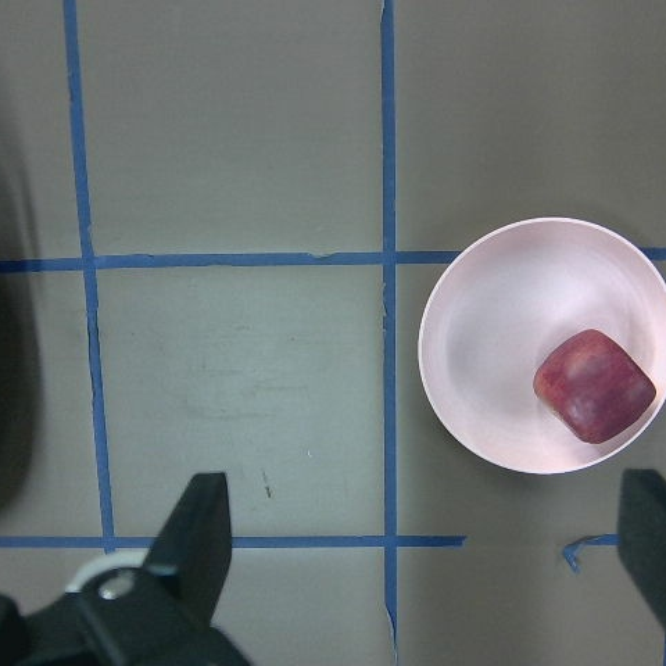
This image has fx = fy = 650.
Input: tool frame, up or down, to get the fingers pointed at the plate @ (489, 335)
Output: down
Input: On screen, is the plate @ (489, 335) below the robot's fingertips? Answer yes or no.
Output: no
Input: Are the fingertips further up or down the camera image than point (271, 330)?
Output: down
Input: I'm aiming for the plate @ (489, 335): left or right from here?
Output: right
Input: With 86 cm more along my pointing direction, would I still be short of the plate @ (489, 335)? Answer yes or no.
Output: no
